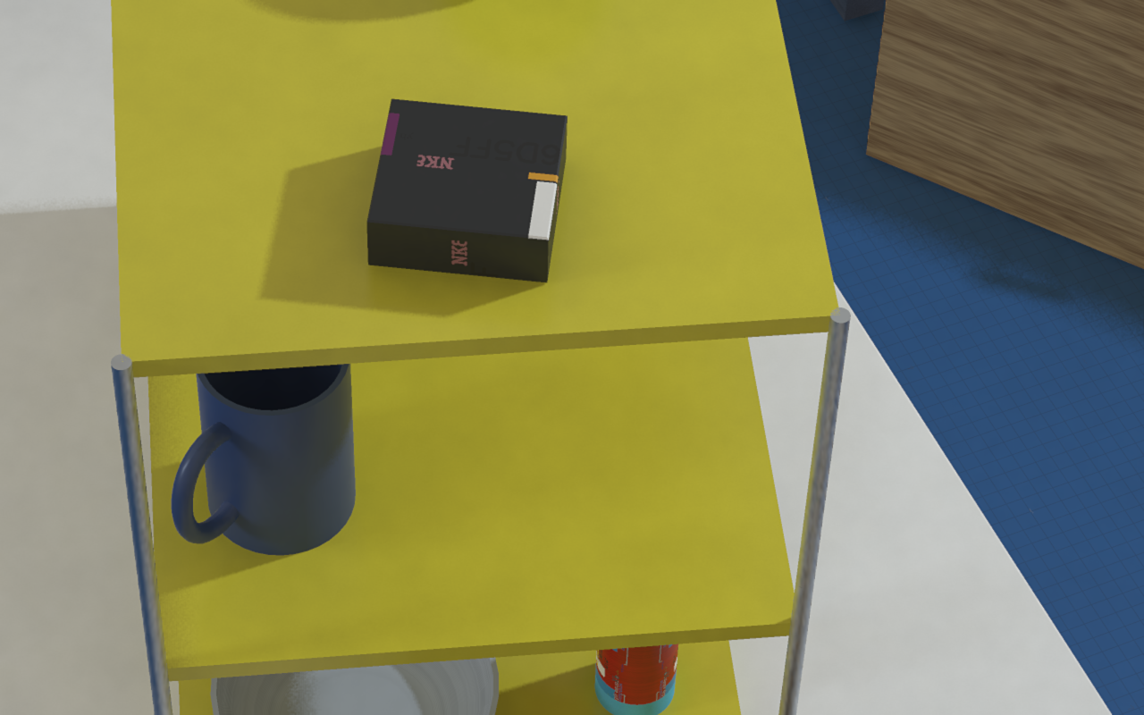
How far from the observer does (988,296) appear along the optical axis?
289.0 centimetres

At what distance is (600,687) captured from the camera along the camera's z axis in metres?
1.844

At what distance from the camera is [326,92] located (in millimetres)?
1519

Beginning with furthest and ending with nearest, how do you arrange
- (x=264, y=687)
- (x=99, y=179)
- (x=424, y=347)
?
(x=99, y=179), (x=264, y=687), (x=424, y=347)

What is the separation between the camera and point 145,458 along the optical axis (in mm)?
1968

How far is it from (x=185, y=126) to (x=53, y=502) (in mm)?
496

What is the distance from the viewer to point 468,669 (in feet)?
6.038

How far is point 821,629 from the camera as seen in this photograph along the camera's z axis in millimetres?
1903

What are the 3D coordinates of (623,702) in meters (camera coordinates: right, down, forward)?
(0.028, 0.186, 1.836)

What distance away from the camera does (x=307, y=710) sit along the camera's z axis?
184.1 cm

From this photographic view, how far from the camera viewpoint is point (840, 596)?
1918 millimetres

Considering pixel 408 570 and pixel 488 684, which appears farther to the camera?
pixel 488 684

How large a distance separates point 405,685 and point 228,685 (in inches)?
3.87

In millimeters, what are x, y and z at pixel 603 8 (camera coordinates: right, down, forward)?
(15, -160, 1558)

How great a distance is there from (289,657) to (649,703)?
0.301m

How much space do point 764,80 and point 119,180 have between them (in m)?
0.292

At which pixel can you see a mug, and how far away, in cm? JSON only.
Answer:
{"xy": [271, 458], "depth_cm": 157.6}

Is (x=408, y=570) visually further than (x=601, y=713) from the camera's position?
No
